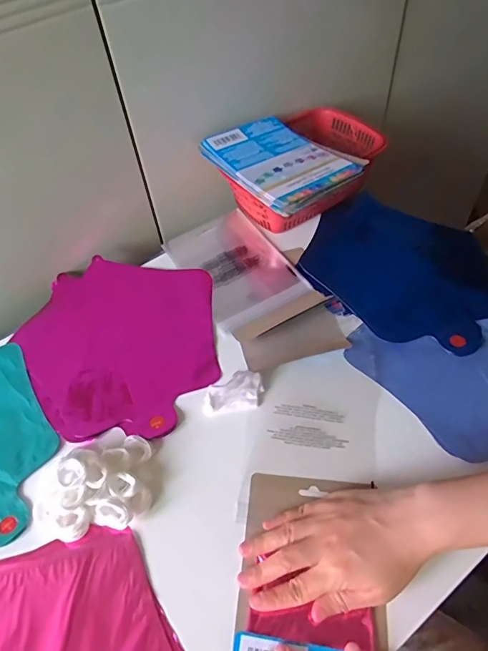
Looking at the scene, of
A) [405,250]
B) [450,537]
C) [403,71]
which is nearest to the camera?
[450,537]

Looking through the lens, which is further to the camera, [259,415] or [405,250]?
[405,250]

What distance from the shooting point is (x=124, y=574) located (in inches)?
14.65

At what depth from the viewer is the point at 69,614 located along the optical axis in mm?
358

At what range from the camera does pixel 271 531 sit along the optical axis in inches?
14.76

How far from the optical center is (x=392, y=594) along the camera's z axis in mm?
336

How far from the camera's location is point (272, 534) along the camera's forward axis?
369mm

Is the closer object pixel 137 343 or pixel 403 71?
pixel 137 343

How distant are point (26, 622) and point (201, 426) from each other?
21.1 cm

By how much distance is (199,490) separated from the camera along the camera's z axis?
0.418 metres

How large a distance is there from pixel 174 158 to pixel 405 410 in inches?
19.75

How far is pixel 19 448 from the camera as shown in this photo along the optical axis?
45.0 centimetres

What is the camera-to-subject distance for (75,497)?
0.393 meters

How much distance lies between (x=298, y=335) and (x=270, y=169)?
21.2cm

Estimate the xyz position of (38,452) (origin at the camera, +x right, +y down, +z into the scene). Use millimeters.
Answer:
(-203, 126, 444)

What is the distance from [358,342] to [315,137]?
14.26 inches

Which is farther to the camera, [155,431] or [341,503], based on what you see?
[155,431]

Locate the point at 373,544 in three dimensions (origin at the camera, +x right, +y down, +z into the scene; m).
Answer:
(0.099, 0.167, 0.341)

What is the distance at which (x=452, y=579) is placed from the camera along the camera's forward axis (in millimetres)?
357

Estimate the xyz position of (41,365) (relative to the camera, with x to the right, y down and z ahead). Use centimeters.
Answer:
(-23.0, 4.6, 51.1)

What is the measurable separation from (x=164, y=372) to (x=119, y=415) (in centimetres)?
6.7

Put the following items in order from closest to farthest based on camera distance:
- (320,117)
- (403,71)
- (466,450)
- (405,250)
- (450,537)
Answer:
(450,537), (466,450), (405,250), (320,117), (403,71)

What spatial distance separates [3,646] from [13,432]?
0.609 feet
